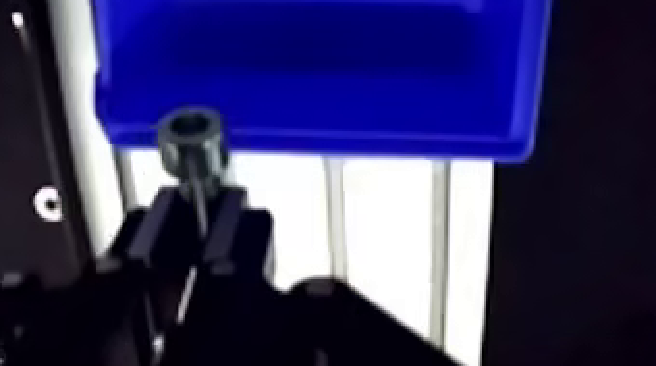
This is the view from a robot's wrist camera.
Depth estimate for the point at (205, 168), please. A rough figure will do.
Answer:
Approximately 0.16 metres.
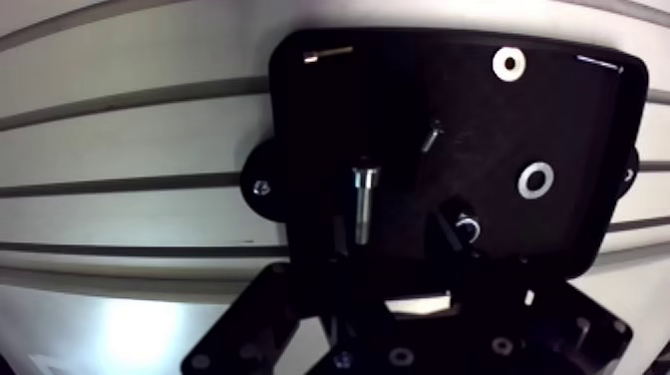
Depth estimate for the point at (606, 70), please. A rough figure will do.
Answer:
Approximately 0.16 metres.
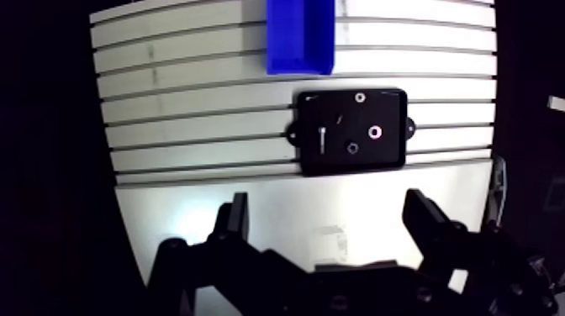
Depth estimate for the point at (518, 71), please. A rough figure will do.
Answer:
Approximately 1.36 metres.
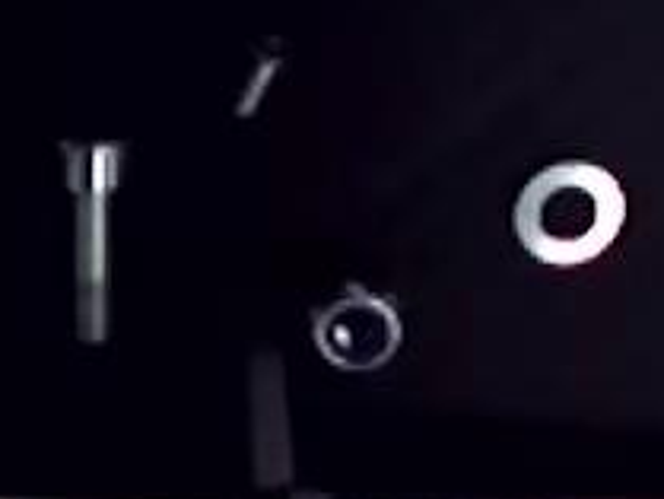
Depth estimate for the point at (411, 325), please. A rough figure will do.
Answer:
Approximately 0.27 metres.
